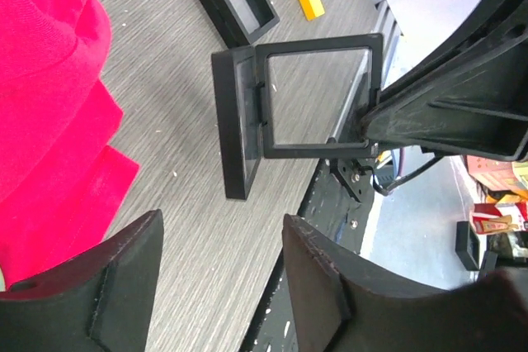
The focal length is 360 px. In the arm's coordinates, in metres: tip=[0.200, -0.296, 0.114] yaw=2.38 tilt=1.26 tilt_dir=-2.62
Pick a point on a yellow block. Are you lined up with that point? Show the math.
Yellow block: at (308, 5)
Spot straight below the gripper: (113, 238)
Offset right in the image ≈ 0.211 m
Offset up in the image ≈ 0.289 m
Image right, in the arm's axes = (cos(yaw), sin(yaw)) = (cos(2.38), sin(2.38)) = (-0.724, 0.690)
Image up, in the arm's axes = (-sin(yaw), cos(yaw)) = (-0.690, -0.724)
Move = offset right * image right + offset up * image up = 0.211 * (-0.724, 0.690) + 0.289 * (-0.690, -0.724) = (-0.352, -0.064) m
New position = tip + move = (0.200, -0.296) + (-0.352, -0.064) = (-0.152, -0.360) m
Distance to move = sqrt((-0.352)^2 + (-0.064)^2) = 0.358 m
Lined up (within 0.02 m)? 0.358 >= 0.02, so no
